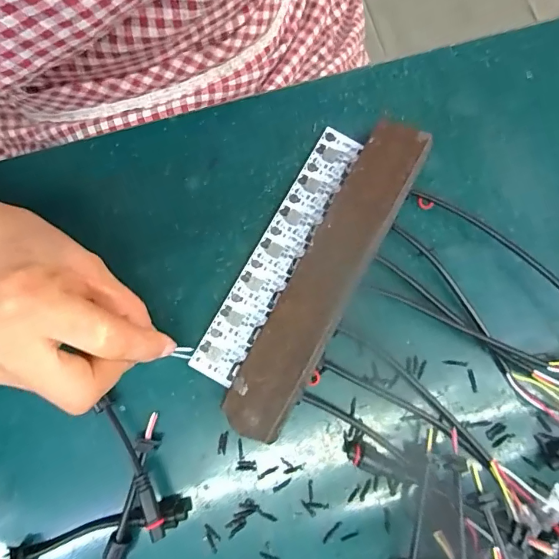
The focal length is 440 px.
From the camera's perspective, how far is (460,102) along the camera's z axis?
297 mm

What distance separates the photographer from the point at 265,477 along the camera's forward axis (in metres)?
0.260

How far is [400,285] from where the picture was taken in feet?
0.930

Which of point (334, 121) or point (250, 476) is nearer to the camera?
point (250, 476)

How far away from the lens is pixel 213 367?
0.869ft

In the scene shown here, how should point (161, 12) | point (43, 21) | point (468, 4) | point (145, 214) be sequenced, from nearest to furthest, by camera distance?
point (43, 21)
point (161, 12)
point (145, 214)
point (468, 4)

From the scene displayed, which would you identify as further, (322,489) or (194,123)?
(194,123)

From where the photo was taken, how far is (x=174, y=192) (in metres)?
0.285

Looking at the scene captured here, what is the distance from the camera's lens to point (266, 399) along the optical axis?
0.240 m

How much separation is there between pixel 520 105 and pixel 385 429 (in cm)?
23.5

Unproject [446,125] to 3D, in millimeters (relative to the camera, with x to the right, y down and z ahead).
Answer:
(113, -105, 295)

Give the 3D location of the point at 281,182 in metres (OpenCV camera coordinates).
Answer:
(0.001, -0.064, 0.286)

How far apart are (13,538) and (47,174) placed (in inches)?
8.42

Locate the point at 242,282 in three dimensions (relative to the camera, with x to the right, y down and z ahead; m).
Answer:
(-0.023, 0.002, 0.271)

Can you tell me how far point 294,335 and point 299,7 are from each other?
28.0 centimetres

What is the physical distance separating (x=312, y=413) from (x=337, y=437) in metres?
0.020

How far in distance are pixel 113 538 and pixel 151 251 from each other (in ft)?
0.531

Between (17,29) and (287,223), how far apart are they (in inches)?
6.61

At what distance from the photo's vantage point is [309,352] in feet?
0.785

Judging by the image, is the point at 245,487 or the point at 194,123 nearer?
the point at 245,487

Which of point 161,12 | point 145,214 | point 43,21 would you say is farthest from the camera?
point 145,214

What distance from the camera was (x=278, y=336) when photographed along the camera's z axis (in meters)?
0.249

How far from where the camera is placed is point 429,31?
1.175m
